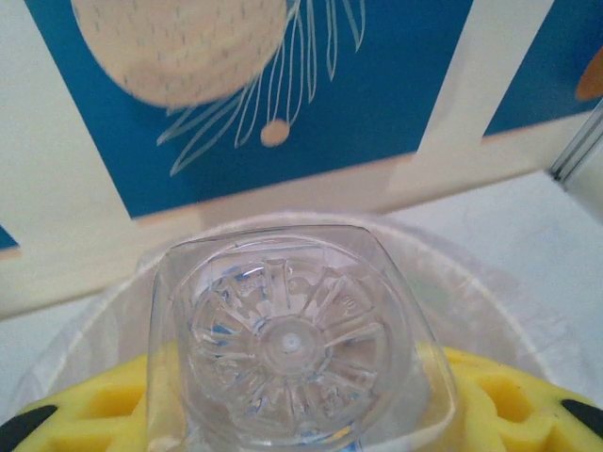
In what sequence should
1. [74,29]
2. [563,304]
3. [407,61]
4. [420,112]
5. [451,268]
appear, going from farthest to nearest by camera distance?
[563,304] > [420,112] > [407,61] > [74,29] > [451,268]

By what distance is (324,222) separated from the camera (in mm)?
255

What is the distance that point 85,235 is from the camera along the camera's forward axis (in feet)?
1.484

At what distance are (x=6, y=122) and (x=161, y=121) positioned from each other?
0.130m

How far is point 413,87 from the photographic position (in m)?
0.463

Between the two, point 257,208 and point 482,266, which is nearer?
point 482,266

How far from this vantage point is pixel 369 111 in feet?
1.539

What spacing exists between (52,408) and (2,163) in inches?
15.12

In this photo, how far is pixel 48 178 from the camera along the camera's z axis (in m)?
0.377

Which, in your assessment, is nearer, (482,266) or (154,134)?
(482,266)

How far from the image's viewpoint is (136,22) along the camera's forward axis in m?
0.300

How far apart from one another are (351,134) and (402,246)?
0.277m

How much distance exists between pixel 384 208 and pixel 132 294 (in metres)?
0.506

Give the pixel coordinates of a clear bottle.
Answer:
(293,340)

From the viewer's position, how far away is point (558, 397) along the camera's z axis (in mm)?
67

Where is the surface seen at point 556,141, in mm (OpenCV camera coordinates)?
(482, -159, 695)

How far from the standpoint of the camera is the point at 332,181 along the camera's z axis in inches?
21.51

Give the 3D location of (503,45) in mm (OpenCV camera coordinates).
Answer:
(255, -228, 464)
